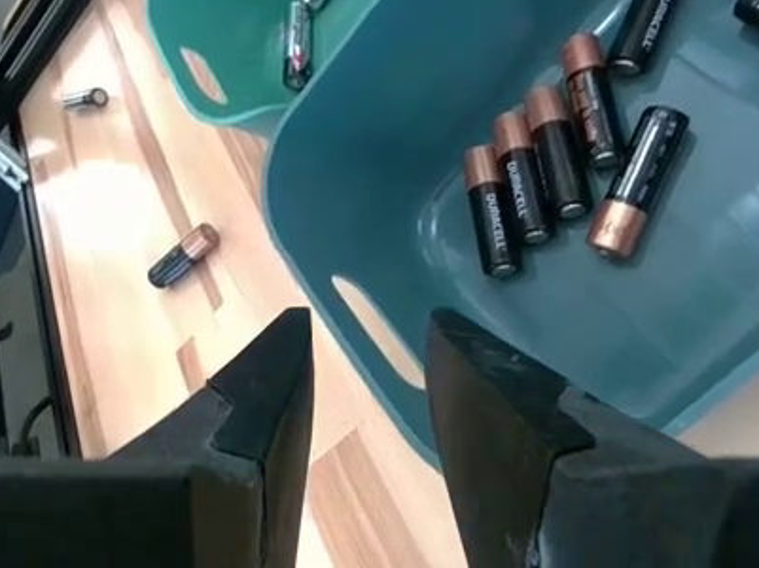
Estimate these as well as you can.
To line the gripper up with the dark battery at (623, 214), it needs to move 8.9 centimeters right.
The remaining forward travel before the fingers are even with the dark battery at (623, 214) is 8.6 centimeters.
